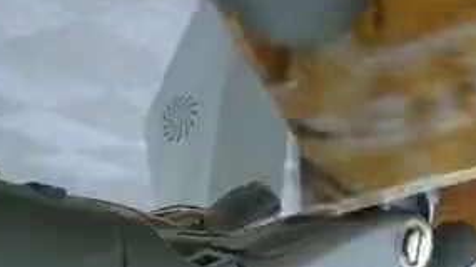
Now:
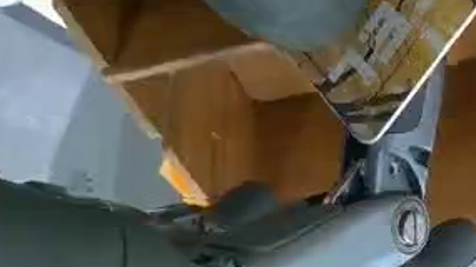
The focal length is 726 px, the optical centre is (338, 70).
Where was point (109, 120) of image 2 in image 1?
[216, 53]
